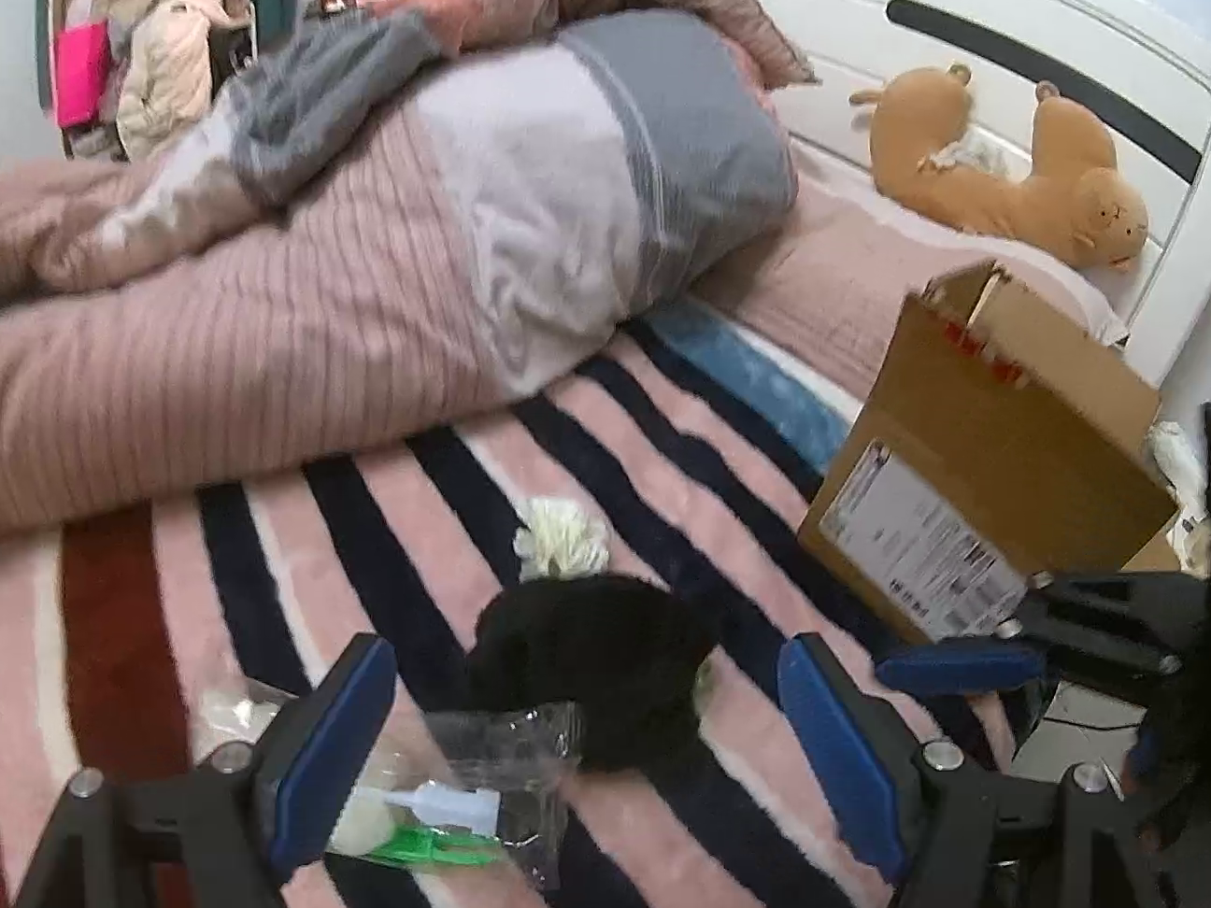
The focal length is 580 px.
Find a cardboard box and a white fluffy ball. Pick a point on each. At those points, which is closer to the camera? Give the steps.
Cardboard box: at (993, 470), depth ≈ 20.6 cm
White fluffy ball: at (559, 537), depth ≈ 27.6 cm
Depths: 20.6 < 27.6
Closer: cardboard box
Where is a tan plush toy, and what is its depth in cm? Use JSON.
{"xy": [1008, 191], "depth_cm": 52.6}
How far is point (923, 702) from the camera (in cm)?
26.0
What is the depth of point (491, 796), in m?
0.180
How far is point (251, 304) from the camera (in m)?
0.275
